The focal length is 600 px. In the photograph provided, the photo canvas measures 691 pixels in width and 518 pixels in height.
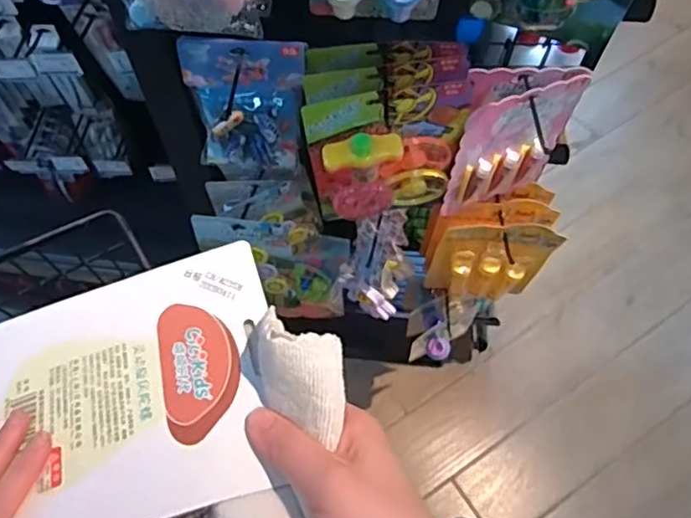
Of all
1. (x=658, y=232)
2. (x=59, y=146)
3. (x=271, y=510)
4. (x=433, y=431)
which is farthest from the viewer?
(x=658, y=232)

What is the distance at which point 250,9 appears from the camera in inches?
17.32

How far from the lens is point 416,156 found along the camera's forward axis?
0.613 m

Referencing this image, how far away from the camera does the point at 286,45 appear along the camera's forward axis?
556 mm

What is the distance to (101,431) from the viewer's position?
32.7cm

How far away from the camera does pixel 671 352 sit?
1.661 meters

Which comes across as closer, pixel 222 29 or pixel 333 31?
pixel 222 29

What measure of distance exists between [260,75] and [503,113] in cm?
23.8

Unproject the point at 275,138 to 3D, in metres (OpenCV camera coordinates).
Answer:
(-0.079, -0.134, 0.641)

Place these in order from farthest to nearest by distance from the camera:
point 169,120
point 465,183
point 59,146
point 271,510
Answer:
point 59,146, point 169,120, point 465,183, point 271,510

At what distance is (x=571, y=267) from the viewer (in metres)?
1.743

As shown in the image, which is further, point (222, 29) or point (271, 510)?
point (222, 29)

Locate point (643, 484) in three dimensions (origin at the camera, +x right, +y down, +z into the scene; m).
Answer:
(0.680, 0.514, 1.598)

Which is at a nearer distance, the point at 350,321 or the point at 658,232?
the point at 350,321

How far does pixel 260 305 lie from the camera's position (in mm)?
367

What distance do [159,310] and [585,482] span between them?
138.7 cm

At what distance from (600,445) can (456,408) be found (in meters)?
0.335

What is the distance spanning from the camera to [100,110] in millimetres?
1191

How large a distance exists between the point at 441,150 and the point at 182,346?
0.366 metres

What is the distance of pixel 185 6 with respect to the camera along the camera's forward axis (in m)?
0.425

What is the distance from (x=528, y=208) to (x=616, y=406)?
1.009 m

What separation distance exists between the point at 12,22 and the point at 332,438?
3.194 feet

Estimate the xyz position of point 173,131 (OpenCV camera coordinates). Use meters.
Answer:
(-0.235, -0.174, 0.777)
